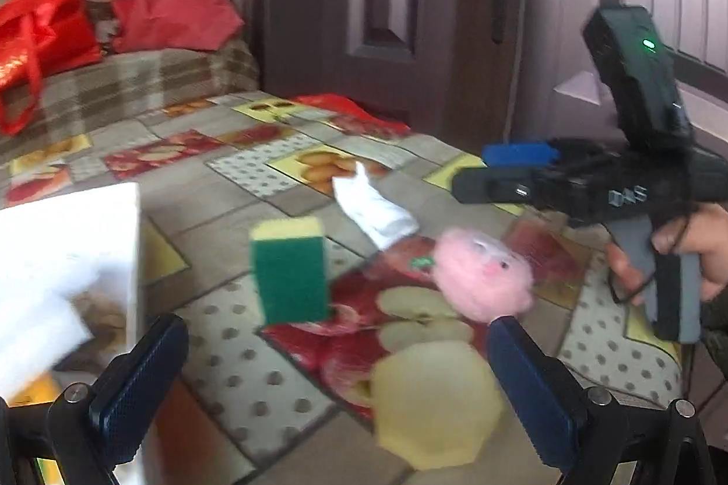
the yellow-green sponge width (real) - 3.9 cm
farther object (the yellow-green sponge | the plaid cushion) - The plaid cushion
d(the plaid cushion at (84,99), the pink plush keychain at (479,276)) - 78.4 cm
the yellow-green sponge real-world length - 6.2 cm
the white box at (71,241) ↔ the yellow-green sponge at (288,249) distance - 22.3 cm
